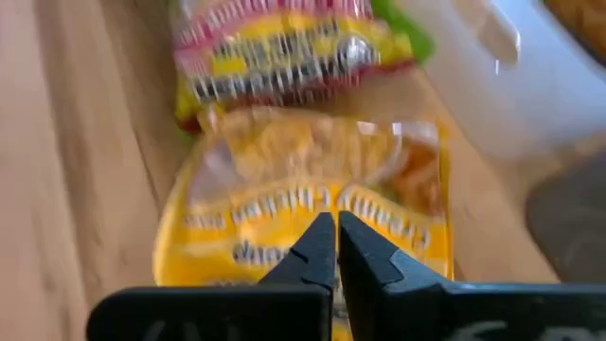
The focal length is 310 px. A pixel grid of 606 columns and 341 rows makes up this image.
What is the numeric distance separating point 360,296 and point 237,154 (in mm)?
93

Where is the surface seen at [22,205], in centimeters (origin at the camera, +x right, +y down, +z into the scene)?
(-15.9, 1.8, 16.8)

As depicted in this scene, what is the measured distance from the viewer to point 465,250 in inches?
6.31

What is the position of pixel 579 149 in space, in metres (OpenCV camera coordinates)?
(0.159, -0.013, 0.179)

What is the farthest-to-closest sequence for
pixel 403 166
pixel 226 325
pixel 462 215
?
pixel 462 215 → pixel 403 166 → pixel 226 325

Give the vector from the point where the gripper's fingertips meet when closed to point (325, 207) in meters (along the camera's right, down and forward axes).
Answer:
(-0.003, -0.003, 0.026)

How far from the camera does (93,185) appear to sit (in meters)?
0.172

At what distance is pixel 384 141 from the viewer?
0.144 metres

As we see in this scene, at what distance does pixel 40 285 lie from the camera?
0.507ft

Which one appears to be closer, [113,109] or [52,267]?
[52,267]

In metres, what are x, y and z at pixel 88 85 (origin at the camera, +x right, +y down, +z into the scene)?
(-0.140, -0.055, 0.193)

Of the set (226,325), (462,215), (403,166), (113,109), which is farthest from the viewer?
(113,109)

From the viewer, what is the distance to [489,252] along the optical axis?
0.160m

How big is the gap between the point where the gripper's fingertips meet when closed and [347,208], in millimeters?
26

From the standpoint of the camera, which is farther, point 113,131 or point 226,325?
point 113,131

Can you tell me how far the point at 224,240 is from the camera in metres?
0.135

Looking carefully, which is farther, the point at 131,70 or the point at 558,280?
the point at 131,70

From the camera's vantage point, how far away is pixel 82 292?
15.4 centimetres

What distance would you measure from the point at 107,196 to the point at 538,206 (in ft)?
0.782

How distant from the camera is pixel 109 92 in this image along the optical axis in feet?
0.629

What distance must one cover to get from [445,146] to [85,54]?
0.230 m

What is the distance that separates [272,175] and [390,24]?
106mm

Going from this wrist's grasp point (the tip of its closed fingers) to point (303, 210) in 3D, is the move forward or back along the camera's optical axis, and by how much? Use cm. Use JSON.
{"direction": "forward", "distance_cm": 2.6}

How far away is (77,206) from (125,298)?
170mm

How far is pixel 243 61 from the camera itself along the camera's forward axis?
0.532 feet

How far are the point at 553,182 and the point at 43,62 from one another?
1.059 ft

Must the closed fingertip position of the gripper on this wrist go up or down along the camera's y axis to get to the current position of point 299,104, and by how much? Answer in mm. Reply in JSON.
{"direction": "up", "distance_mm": 58}
